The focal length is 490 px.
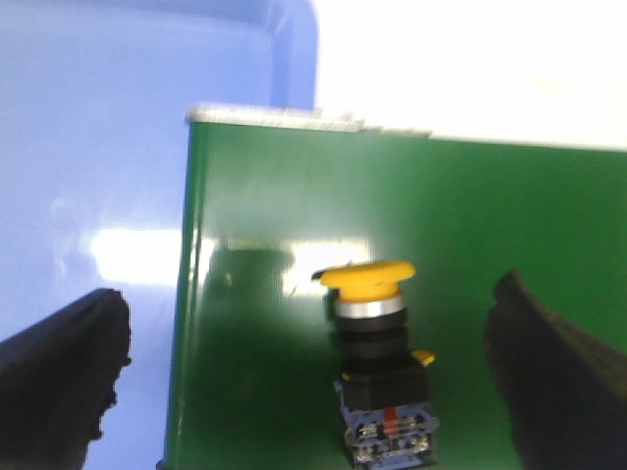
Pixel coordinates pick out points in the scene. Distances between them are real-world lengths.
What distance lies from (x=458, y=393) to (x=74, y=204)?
219mm

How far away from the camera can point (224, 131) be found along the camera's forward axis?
212mm

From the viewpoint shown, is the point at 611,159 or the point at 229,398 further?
the point at 611,159

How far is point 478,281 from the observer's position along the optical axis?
8.78 inches

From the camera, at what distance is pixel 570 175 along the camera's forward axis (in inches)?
8.97

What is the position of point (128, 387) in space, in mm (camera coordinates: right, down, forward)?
(-99, 81, 268)

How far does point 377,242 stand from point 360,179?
29 mm

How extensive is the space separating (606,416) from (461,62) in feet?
0.874

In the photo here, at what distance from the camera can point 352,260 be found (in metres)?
0.218

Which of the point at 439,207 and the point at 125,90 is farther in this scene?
the point at 125,90

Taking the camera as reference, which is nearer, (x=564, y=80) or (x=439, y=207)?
(x=439, y=207)

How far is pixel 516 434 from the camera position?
92 mm

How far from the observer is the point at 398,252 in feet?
0.722

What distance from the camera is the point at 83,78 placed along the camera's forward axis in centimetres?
27.1

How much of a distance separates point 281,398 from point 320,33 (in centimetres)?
20.1

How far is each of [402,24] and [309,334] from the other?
0.197 m

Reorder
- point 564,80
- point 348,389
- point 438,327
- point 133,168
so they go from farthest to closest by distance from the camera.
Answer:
point 564,80
point 133,168
point 438,327
point 348,389

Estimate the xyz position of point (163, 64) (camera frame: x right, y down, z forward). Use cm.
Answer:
(-8.5, -9.6, 27.3)

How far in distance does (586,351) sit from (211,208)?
6.47 inches

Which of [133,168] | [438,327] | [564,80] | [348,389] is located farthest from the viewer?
[564,80]

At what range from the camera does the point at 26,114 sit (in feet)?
0.879

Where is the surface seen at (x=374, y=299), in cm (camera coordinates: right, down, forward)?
(2.5, 2.7, 20.2)

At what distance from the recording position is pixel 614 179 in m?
0.230
